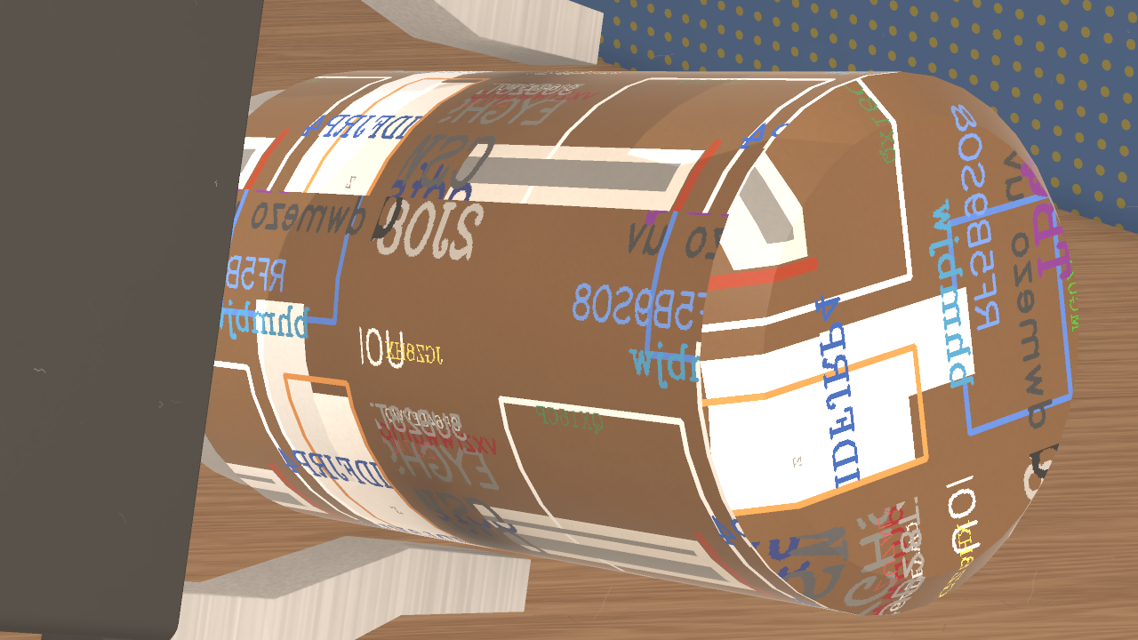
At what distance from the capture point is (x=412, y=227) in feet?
1.55

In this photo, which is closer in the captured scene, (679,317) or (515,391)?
(679,317)

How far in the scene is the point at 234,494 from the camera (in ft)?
8.38

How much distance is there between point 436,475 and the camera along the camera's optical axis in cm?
47.7

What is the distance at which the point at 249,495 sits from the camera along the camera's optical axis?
8.378ft

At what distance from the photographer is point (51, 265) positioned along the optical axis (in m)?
0.40

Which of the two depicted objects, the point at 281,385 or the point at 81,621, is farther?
the point at 281,385

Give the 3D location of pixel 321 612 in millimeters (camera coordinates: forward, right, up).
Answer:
(458, -36, -43)

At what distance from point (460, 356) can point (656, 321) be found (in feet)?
0.14

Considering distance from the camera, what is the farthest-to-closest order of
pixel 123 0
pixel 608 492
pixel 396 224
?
pixel 396 224 → pixel 608 492 → pixel 123 0

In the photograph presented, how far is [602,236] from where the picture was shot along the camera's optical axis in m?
0.44

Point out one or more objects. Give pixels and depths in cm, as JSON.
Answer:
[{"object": "jar", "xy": [651, 323], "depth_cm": 42.8}]

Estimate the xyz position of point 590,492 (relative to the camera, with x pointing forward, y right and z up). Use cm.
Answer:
(44.9, 0.3, -2.5)

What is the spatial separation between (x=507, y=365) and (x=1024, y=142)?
272.6 centimetres

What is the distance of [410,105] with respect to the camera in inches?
19.52

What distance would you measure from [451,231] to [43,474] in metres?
0.09

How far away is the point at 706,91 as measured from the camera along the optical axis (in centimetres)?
45.2
